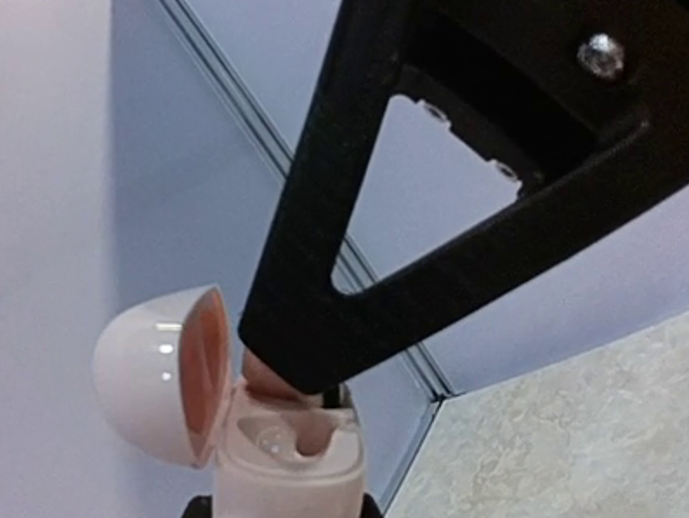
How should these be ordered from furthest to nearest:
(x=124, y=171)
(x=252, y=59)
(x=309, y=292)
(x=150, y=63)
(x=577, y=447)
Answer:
(x=252, y=59) → (x=150, y=63) → (x=124, y=171) → (x=577, y=447) → (x=309, y=292)

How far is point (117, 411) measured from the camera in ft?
0.232

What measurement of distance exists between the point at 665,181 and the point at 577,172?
0.042 feet

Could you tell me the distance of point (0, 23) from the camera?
1.943 feet

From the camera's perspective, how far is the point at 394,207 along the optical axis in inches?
33.97

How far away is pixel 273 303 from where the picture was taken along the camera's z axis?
3.24 inches

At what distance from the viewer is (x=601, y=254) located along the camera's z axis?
29.79 inches

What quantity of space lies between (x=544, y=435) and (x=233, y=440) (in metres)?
0.660

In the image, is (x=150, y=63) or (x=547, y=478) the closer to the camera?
(x=547, y=478)

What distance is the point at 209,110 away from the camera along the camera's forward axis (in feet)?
2.724

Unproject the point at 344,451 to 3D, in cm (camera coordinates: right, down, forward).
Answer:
(0.0, 2.5, 7.3)

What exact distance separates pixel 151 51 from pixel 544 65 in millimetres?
816

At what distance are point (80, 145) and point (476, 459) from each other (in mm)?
609

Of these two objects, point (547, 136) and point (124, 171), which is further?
point (124, 171)

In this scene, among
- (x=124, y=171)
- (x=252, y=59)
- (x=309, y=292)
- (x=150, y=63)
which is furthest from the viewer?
(x=252, y=59)

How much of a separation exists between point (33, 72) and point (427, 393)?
75.1 cm

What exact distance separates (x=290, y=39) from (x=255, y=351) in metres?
0.796

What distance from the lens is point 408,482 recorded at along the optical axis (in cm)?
74.3

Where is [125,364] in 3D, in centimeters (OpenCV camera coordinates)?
(-2.8, 1.4, 7.1)

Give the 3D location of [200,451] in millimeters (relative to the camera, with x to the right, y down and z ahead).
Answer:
(-18, 25, 72)

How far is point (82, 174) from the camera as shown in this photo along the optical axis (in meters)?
0.617

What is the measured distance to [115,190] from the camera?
648 millimetres

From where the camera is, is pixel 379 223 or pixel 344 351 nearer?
pixel 344 351
